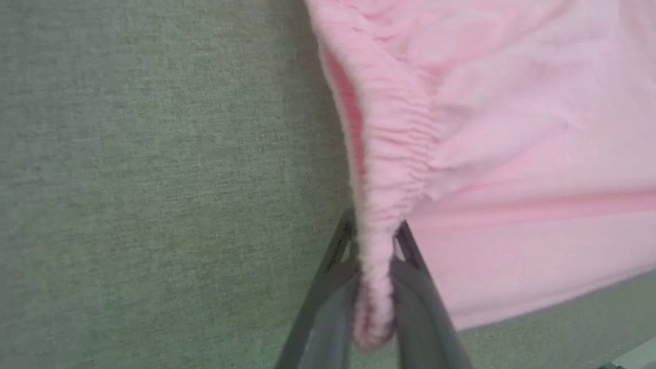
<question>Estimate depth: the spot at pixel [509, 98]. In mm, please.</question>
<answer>152</answer>
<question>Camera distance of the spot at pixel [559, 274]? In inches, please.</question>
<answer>6.2</answer>
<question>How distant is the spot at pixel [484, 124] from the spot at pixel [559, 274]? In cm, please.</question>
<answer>8.5</answer>
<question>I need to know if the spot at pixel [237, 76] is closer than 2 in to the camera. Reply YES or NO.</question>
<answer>NO</answer>
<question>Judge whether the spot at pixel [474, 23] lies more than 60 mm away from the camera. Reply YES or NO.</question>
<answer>YES</answer>
